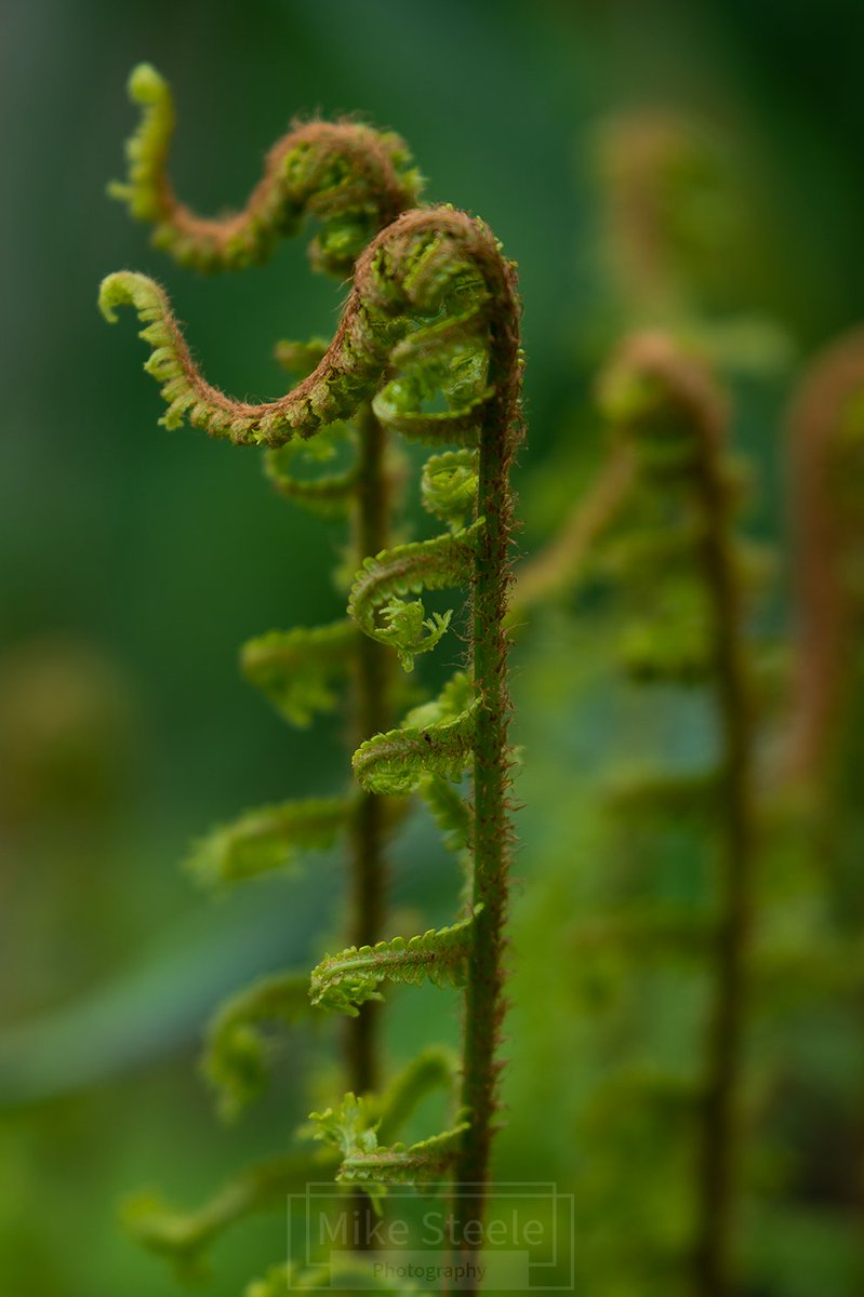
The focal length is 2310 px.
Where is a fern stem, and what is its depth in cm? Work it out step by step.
Position in the image: (493, 764)
Edge pixels: (462, 1239), (508, 266)
Size in pixels = sqrt((508 - 462)**2 + (1239 - 266)**2) = 974 px
Actual size ~ 14.0 cm
Depth = focal length * actual size / size in pixels = 2310 * 14.0 / 974 = 33.2 cm
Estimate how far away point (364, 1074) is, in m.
0.410
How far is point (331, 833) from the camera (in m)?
0.409
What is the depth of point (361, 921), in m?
0.404
